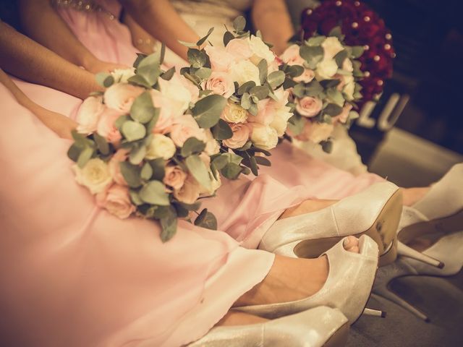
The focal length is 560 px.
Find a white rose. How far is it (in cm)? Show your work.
Pixel: (93, 175)
Endpoints: (72, 168), (111, 181)
Apparent size = √((111 - 72)² + (181 - 168)²) = 41 px
Real size ≈ 5.2 cm
Depth = focal length · real size / apparent size = 560 · 5.2 / 41 = 71.0 cm
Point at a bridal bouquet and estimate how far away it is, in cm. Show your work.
Pixel: (146, 147)
Endpoints: (117, 71), (175, 230)
Apparent size = √((175 - 117)² + (230 - 71)²) = 169 px
Real size ≈ 21.6 cm
Depth = focal length · real size / apparent size = 560 · 21.6 / 169 = 71.6 cm
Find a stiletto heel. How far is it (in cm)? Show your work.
Pixel: (336, 285)
Endpoints: (237, 310), (376, 262)
Apparent size = √((376 - 237)² + (310 - 262)²) = 147 px
Real size ≈ 21.1 cm
Depth = focal length · real size / apparent size = 560 · 21.1 / 147 = 80.4 cm
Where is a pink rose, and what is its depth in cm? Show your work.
Pixel: (116, 201)
Endpoints: (98, 193), (134, 211)
Apparent size = √((134 - 98)² + (211 - 193)²) = 40 px
Real size ≈ 5.2 cm
Depth = focal length · real size / apparent size = 560 · 5.2 / 40 = 72.8 cm
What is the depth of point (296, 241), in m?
0.924
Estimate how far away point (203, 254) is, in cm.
77.1
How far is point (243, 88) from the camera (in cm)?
84.6
